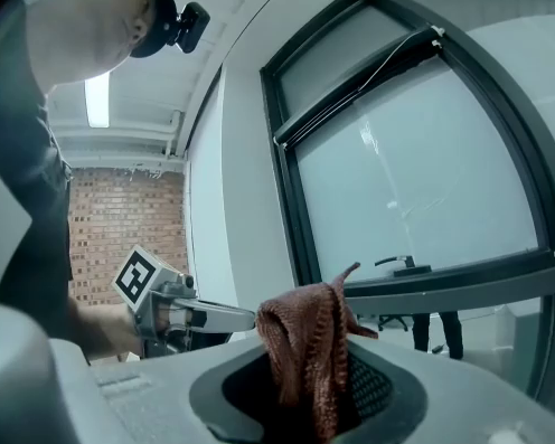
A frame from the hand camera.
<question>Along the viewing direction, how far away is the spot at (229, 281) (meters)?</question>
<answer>Roughly 0.647 meters</answer>
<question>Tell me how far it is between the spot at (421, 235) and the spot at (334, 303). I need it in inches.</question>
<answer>Roughly 20.6 inches</answer>
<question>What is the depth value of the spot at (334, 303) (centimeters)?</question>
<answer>Roughly 8.5 centimeters</answer>
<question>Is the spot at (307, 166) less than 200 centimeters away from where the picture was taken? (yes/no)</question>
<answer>Yes</answer>
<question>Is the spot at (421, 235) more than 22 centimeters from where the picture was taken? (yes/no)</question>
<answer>Yes</answer>
